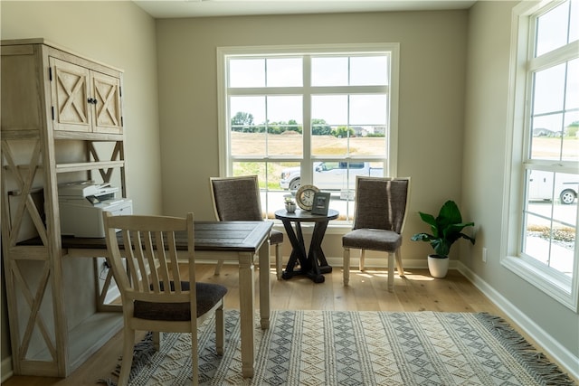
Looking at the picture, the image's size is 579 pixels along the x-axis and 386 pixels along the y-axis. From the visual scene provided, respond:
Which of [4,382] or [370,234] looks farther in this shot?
[370,234]

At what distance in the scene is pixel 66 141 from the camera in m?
2.92

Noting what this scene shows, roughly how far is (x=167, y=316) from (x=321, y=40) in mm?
3300

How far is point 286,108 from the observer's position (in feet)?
14.8

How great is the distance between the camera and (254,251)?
2.24 metres

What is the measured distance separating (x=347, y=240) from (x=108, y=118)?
90.6 inches

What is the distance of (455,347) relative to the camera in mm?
2697

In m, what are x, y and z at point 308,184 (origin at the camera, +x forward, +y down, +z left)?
(4.44, -0.09, -0.20)

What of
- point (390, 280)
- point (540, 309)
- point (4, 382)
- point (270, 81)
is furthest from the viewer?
point (270, 81)

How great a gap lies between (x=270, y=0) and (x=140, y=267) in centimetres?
289

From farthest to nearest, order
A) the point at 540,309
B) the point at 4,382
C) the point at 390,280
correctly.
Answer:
1. the point at 390,280
2. the point at 540,309
3. the point at 4,382

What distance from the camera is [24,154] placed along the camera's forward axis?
8.05 ft

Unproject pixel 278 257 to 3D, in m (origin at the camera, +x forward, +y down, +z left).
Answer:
(4.09, 0.64, 0.11)

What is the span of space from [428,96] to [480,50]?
0.66 metres

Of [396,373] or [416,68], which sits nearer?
[396,373]

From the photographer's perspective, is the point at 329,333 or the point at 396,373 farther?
the point at 329,333

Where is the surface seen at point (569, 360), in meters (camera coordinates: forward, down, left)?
(2.40, 0.98, -1.64)

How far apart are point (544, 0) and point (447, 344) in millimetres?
2406

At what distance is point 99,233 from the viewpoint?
255cm

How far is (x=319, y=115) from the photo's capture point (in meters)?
4.50

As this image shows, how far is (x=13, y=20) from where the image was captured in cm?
242

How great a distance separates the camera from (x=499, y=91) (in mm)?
3395

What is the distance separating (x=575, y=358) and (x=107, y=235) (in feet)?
8.80
